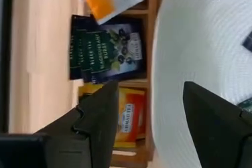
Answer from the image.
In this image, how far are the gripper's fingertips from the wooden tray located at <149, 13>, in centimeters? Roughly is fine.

13 cm

